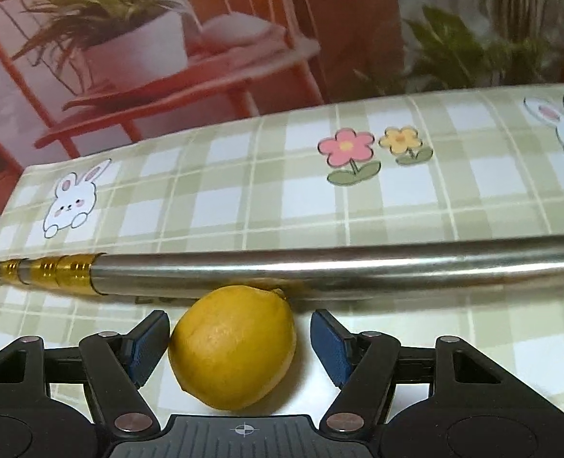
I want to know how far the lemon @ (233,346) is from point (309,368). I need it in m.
0.053 meters
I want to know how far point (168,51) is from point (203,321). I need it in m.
0.380 meters
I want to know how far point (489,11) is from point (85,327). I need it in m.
0.558 meters
